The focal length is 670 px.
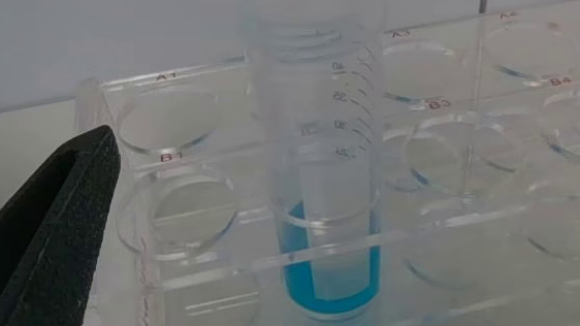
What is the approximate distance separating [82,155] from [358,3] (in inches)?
9.07

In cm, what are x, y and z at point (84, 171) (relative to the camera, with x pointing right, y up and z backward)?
(-3.2, -0.1, -10.6)

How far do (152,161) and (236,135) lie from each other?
25mm

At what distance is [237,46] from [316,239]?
18.3cm

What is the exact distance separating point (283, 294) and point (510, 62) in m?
0.099

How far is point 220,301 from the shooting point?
20.4 centimetres

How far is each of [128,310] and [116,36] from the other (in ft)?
0.547

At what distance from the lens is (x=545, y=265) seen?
0.215 meters

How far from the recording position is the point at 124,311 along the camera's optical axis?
0.179 metres

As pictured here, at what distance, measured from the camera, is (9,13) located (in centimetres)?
29.2

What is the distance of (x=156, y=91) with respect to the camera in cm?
20.4

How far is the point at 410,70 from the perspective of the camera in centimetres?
19.9

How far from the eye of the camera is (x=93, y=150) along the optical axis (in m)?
0.113

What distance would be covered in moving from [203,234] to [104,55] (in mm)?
173

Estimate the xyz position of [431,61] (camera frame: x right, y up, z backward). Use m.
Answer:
(0.043, 0.031, -0.201)

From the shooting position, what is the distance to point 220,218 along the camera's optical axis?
0.174 meters

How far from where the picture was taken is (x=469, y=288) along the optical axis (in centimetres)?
21.4

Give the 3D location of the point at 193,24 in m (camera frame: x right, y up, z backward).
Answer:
(-0.044, 0.065, -0.313)
